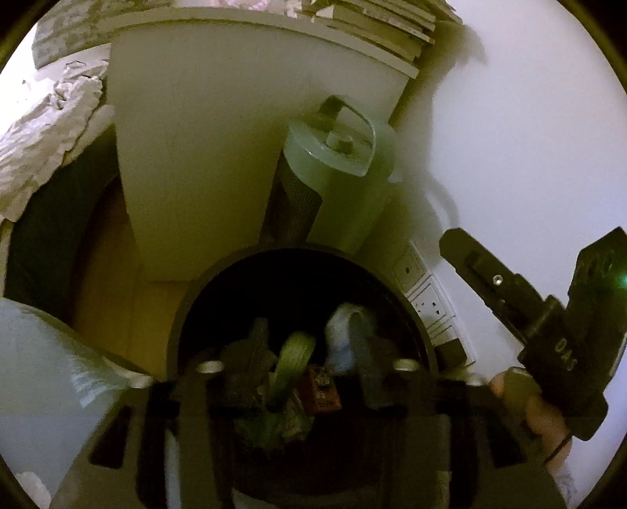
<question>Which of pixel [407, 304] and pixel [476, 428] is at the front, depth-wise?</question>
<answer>pixel [476, 428]</answer>
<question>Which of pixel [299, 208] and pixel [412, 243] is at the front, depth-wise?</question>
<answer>pixel [299, 208]</answer>
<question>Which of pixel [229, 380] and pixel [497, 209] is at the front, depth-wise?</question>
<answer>pixel [229, 380]</answer>
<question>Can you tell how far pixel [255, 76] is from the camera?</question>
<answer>31.3 cm</answer>
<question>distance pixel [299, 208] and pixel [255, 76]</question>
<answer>25.0 cm</answer>
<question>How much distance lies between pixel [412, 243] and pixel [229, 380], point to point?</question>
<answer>45.1 cm</answer>
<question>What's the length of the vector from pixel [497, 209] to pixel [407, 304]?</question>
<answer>21.4 cm</answer>
